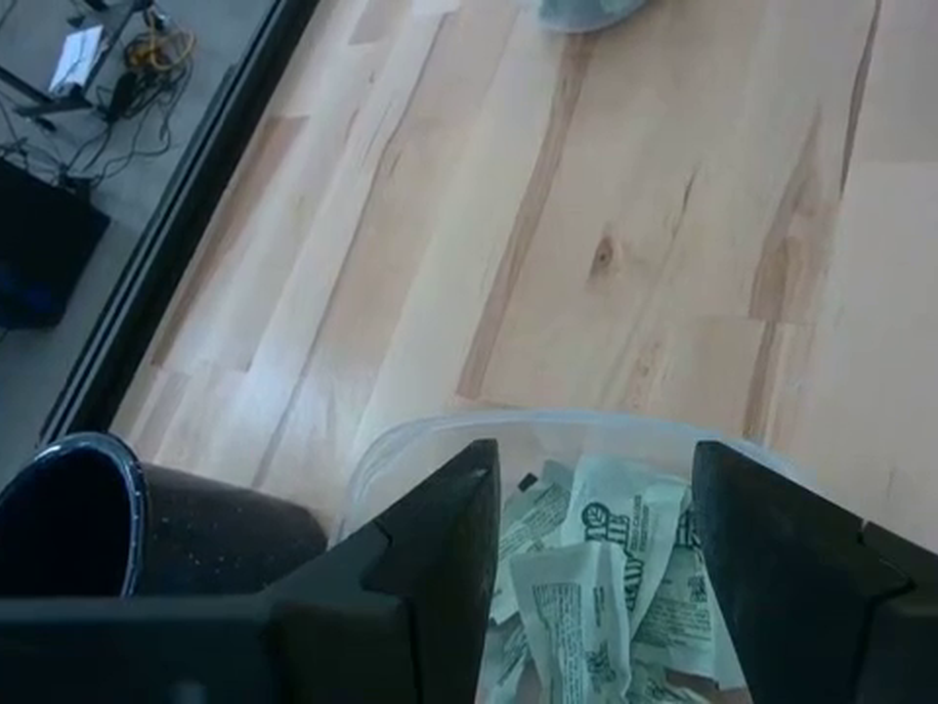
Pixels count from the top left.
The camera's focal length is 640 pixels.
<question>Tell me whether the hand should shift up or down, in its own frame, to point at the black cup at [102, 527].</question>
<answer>down</answer>
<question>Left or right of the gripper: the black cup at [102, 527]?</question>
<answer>left</answer>
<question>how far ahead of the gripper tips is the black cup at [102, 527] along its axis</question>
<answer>about 101 millimeters</answer>
